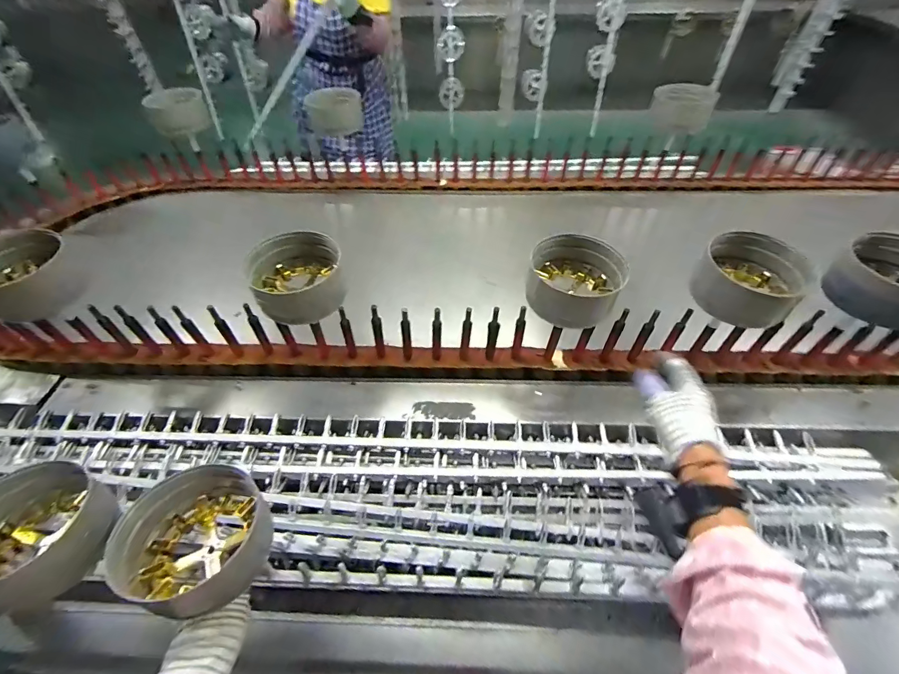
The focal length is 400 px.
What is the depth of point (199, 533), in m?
0.402
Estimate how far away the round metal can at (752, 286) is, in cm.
59.8
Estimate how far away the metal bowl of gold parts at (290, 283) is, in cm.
61.4
